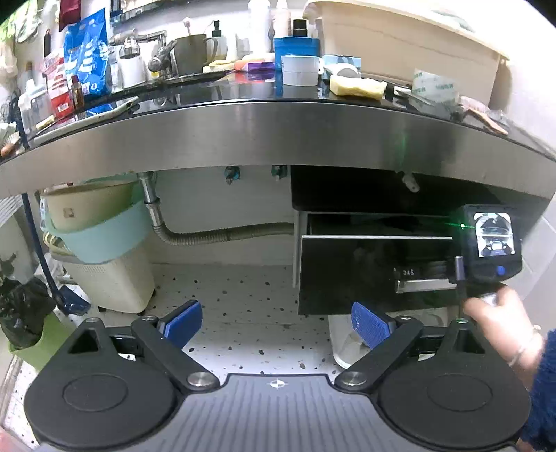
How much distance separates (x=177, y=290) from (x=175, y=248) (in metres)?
0.178

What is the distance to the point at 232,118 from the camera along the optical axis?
227 millimetres

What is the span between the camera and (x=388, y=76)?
35.5cm

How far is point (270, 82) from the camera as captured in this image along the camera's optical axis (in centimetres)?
30.1

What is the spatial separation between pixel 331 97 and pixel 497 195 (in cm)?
47.6

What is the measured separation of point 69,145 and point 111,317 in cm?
85.8

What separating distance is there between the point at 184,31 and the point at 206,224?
661mm

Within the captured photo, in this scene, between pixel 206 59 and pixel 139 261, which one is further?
pixel 139 261

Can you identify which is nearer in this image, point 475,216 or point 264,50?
point 475,216

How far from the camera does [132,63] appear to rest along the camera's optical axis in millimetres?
500

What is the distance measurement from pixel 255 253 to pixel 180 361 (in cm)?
97.3

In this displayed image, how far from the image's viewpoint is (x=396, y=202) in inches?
15.49

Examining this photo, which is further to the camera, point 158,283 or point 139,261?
point 158,283

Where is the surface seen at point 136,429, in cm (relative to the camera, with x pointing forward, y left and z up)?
(3.8, 3.0, -3.9)

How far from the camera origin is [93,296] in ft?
2.560

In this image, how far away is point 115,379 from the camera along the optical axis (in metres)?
0.052

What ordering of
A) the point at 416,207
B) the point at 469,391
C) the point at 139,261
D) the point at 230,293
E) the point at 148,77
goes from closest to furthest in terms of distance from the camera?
the point at 469,391
the point at 416,207
the point at 148,77
the point at 139,261
the point at 230,293

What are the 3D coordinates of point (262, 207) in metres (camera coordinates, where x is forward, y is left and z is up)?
(0.877, 0.056, 0.122)

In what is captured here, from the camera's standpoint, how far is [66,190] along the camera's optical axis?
45.5 centimetres

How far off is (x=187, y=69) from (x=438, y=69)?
580mm

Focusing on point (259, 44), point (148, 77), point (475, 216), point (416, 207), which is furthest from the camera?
point (148, 77)

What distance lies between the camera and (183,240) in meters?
0.669

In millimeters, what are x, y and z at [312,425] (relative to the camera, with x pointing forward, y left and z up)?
(45, -7, -39)
